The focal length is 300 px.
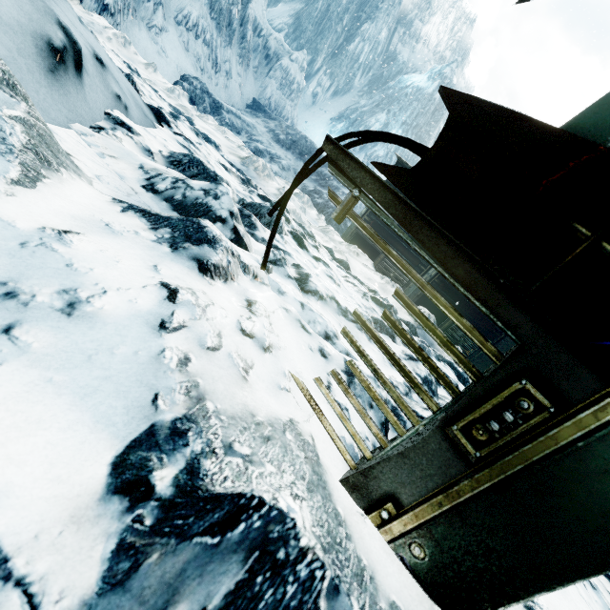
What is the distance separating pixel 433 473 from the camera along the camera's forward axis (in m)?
0.77

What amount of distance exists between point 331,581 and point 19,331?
762 millimetres

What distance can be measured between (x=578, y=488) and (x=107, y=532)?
0.85 m

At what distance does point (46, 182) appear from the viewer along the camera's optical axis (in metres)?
1.00

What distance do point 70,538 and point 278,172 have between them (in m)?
18.1

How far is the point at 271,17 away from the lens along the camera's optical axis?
1462 inches

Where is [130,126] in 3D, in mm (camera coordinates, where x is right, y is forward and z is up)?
(-1381, 2408, 1411)

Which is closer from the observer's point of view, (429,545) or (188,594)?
(188,594)

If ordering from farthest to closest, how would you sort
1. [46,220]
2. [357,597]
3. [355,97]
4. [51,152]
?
[355,97]
[51,152]
[46,220]
[357,597]

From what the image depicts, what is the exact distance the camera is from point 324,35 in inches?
1396

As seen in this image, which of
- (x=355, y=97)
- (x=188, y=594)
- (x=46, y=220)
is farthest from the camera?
(x=355, y=97)

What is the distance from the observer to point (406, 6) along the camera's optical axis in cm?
3962

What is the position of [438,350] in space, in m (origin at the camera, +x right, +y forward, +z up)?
(3.69, 8.41, -1.25)

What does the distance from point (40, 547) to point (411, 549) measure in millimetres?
793

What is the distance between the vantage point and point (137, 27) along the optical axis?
14625 millimetres

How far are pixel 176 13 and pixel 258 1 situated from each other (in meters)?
11.5

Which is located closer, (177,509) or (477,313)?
(177,509)

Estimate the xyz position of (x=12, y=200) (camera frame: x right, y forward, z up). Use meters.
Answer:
(-0.80, 0.84, 0.29)

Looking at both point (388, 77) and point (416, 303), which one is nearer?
point (416, 303)

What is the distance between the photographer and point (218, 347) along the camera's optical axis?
914 mm

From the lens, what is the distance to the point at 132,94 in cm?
316

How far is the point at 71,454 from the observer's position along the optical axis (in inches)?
20.0

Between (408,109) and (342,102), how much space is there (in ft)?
26.7
